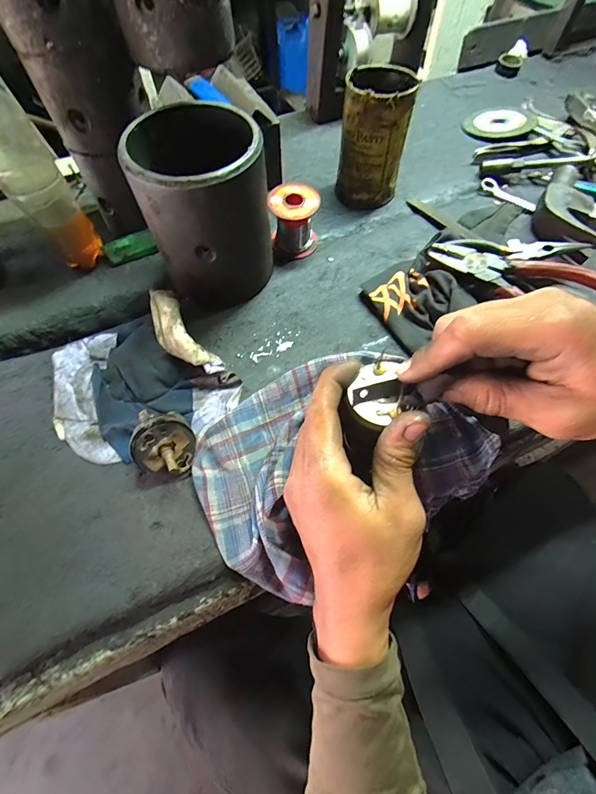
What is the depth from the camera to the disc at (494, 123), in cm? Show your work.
Opposite edges: (462, 127), (536, 122)
Actual size across the view ≈ 10.9 cm
Size in pixels = √((536 - 462)² + (127 - 122)²) = 74 px
Focal length ≈ 350 px
Depth = focal length × actual size / size in pixels = 350 × 10.9 / 74 = 51.6 cm
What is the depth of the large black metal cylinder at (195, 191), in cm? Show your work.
Opposite edges: (199, 100), (199, 302)
Actual size across the view ≈ 18.9 cm
Size in pixels = 302 - 100 = 202 px
Depth = focal length × actual size / size in pixels = 350 × 18.9 / 202 = 32.7 cm
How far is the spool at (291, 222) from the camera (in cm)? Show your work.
Opposite edges: (294, 183), (294, 260)
Actual size across the view ≈ 8.5 cm
Size in pixels = 260 - 183 = 77 px
Depth = focal length × actual size / size in pixels = 350 × 8.5 / 77 = 38.6 cm
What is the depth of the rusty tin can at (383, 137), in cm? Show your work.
Opposite edges: (384, 65), (371, 210)
Actual size across the view ≈ 16.8 cm
Size in pixels = √((384 - 371)² + (210 - 65)²) = 146 px
Depth = focal length × actual size / size in pixels = 350 × 16.8 / 146 = 40.3 cm
